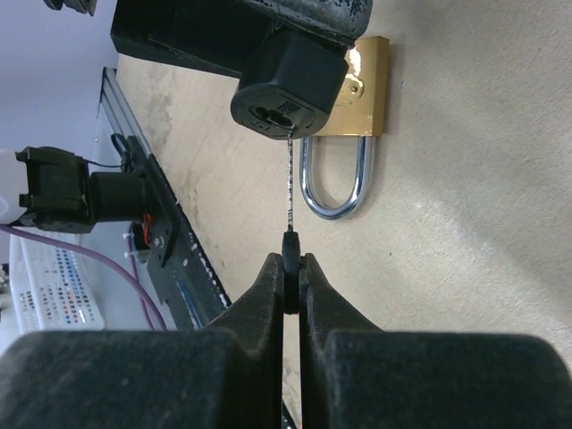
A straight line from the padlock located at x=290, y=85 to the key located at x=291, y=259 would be 5.4 centimeters long.
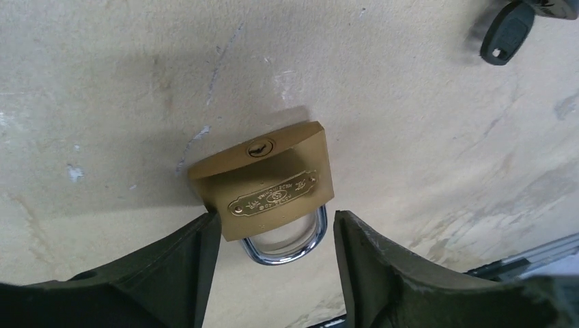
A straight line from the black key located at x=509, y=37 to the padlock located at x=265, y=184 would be 13.9 centimeters long.
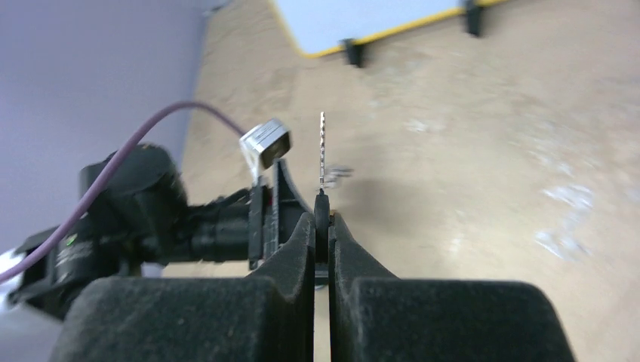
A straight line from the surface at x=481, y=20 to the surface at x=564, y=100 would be 10.9 centimeters long.
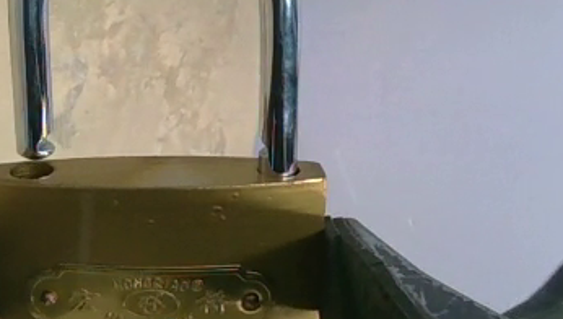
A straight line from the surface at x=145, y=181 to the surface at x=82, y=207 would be 1.3 centimeters long.
